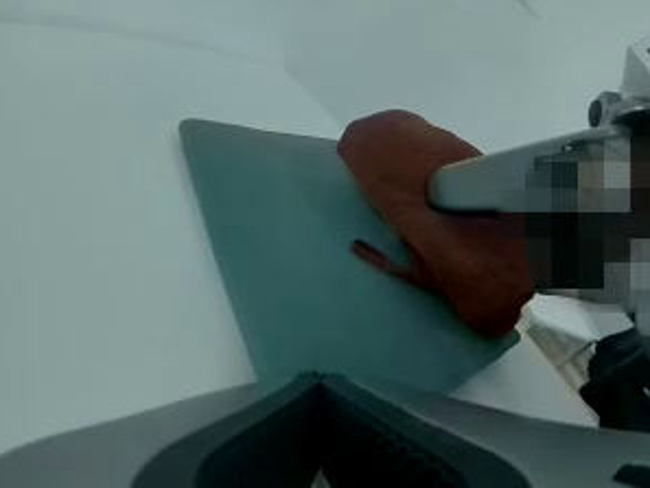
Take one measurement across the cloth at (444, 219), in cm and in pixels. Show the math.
Actual span: about 13.9 cm
Edges: (338, 152), (528, 273)
Span in the image = sqrt((528 - 338)^2 + (273 - 152)^2) = 225 px
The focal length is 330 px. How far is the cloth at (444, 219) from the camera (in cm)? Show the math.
Distance = focal length * actual span / span in the image = 330 * 13.9 / 225 = 20.4 cm
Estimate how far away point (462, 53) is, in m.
0.63
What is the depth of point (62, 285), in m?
0.12
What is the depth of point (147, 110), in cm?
24.7
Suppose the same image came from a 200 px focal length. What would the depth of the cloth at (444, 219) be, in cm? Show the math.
Distance = focal length * actual span / span in the image = 200 * 13.9 / 225 = 12.4 cm
